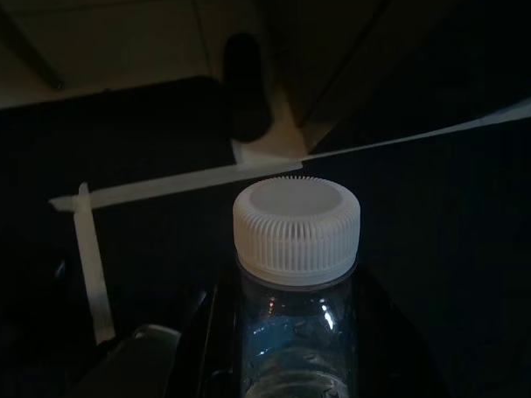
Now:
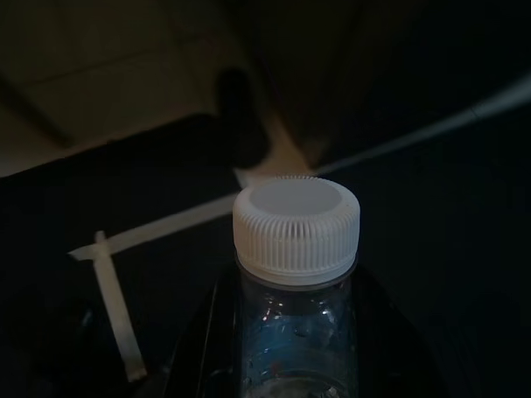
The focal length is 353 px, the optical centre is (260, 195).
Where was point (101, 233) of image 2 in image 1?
[84, 185]
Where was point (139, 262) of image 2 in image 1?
[121, 221]
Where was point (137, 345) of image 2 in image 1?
[109, 302]
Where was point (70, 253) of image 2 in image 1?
[50, 201]
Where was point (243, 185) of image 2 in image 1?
[239, 159]
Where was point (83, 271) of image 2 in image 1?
[62, 222]
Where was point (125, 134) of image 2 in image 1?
[122, 85]
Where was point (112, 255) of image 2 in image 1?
[93, 210]
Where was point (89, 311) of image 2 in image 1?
[63, 262]
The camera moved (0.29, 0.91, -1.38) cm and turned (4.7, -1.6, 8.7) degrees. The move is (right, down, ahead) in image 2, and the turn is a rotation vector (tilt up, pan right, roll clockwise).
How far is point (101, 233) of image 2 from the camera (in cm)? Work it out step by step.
Same point in image 1: (84, 185)
Lens distortion: small
With the camera's turn undone = (84, 185) rotated by (-4.7, 1.6, -8.7) degrees = (98, 240)
Shift in y = 240 − 233 = 7 px, too small to triangulate
Depth by eye ≈ 56.6 cm
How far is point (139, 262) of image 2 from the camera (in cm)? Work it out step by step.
Same point in image 1: (121, 221)
Lens distortion: small
With the camera's turn undone = (121, 221) rotated by (-4.7, 1.6, -8.7) degrees = (138, 270)
Shift in y = 270 − 262 = 8 px, too small to triangulate
Depth by eye ≈ 55.8 cm
